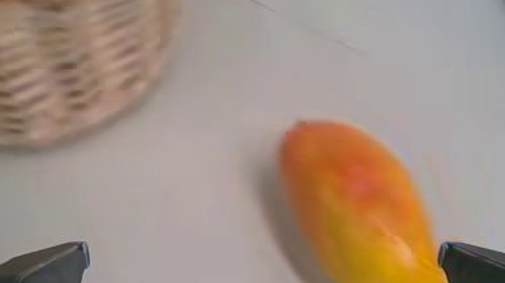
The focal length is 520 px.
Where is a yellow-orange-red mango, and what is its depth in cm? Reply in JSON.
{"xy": [358, 208], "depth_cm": 22.2}
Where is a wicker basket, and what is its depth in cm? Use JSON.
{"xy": [56, 42], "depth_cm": 22.1}
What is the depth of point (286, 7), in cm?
37.0
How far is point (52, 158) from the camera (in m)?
0.268
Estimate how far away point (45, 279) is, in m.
0.081
